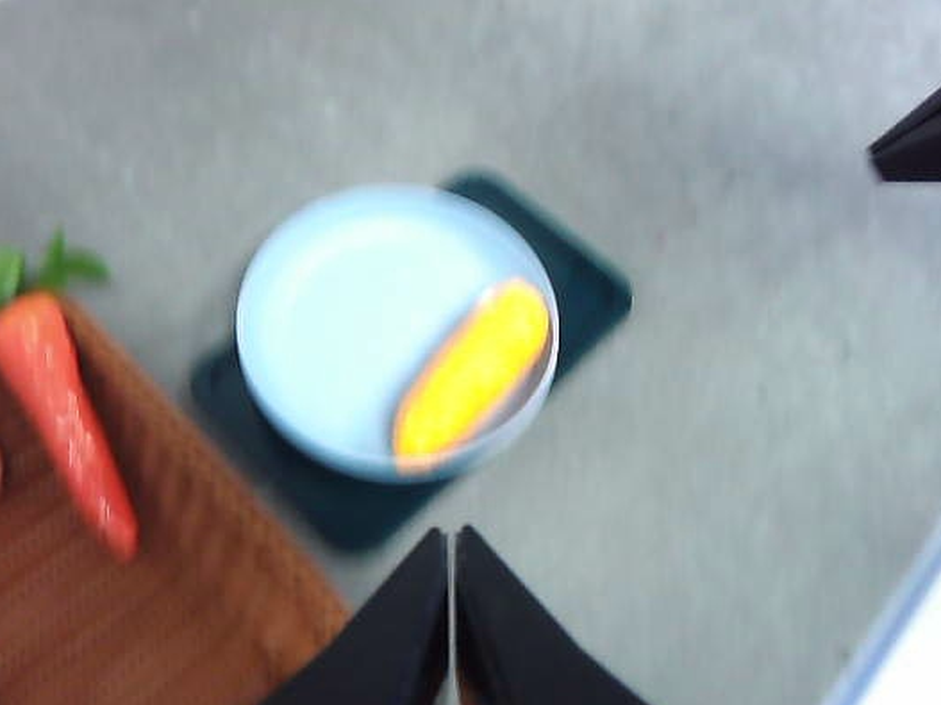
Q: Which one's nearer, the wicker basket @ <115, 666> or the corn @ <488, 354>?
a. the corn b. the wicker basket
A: b. the wicker basket
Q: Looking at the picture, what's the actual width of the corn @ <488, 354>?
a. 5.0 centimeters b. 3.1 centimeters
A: a. 5.0 centimeters
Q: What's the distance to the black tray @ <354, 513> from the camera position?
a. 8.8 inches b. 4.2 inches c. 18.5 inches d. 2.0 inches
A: c. 18.5 inches
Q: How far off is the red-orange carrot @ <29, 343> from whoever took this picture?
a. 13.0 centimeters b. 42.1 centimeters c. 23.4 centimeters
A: b. 42.1 centimeters
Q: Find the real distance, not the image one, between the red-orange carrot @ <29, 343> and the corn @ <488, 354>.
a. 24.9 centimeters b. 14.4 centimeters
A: a. 24.9 centimeters
